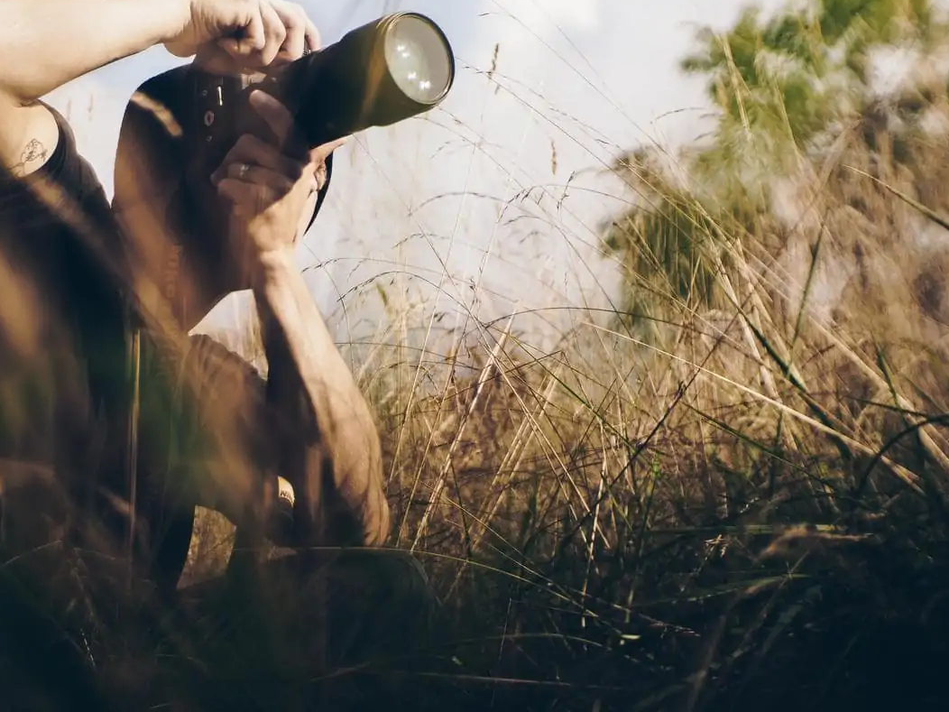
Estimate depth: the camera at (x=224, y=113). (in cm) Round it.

The camera is 120 centimeters from the camera at (x=224, y=113).

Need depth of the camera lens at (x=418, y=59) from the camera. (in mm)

That's 1075 millimeters.

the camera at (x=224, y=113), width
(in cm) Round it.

I'd put it at 14 centimeters.

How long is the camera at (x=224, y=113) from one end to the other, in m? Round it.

0.34 meters, roughly.

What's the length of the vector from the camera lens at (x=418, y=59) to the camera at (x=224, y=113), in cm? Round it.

It comes to 21 centimeters.

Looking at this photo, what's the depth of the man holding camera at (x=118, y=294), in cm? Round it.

118 centimeters.

